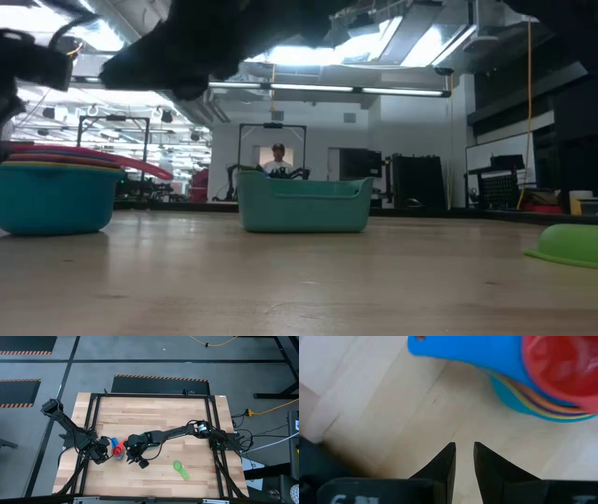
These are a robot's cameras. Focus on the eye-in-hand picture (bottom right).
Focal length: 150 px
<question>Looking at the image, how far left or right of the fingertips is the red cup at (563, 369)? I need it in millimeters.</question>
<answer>59 right</answer>
